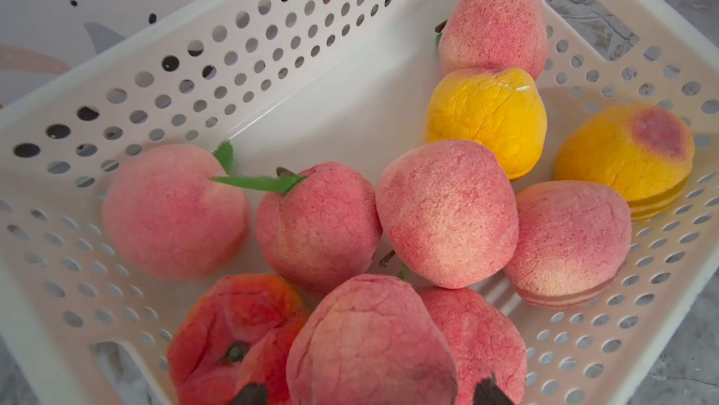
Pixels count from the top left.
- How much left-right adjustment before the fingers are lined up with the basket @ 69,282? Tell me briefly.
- Maybe 14.6 cm left.
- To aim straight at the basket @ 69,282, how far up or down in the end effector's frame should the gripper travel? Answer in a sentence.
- Offset is 0.2 cm up.
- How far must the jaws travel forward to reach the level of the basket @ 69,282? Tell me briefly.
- Close to 5.5 cm.
